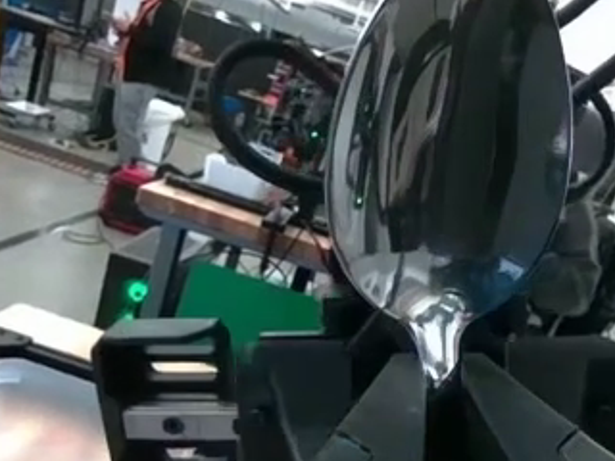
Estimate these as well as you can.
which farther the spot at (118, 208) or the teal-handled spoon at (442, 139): The spot at (118, 208)
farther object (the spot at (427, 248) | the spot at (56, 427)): The spot at (56, 427)
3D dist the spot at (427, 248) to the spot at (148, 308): 1.7 meters
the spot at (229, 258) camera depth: 1.7 meters
